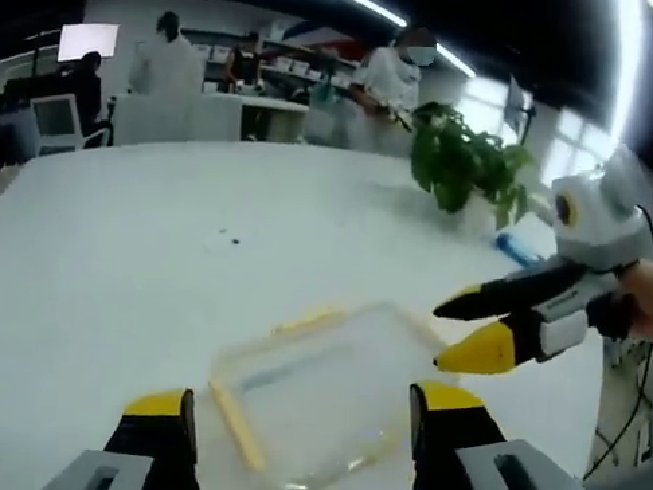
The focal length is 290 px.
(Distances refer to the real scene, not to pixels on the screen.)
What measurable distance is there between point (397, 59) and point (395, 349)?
1.492m

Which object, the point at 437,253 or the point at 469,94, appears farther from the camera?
the point at 469,94

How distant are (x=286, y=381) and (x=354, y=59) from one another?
19.574ft

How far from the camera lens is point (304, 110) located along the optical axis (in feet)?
8.497

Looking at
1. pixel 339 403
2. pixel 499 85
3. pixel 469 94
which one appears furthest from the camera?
pixel 469 94

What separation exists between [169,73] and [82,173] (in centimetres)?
155.3

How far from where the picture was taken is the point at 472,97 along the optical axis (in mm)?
4305

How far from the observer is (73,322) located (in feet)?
0.637

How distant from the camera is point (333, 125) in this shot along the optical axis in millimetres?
2571

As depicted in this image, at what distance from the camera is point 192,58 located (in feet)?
5.249

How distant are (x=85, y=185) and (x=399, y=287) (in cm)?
62.6

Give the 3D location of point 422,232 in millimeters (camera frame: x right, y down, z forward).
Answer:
(212, -28, 604)

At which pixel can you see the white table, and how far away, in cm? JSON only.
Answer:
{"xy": [106, 285], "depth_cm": 25.1}

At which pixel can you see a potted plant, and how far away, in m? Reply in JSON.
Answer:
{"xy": [469, 164], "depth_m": 0.568}

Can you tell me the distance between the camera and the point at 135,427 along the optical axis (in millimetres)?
59

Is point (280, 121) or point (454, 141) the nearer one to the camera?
point (454, 141)

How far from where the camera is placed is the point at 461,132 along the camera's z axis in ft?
1.916

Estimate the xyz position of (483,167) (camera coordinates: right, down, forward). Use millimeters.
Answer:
(360, -180, 566)

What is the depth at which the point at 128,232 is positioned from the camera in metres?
0.339
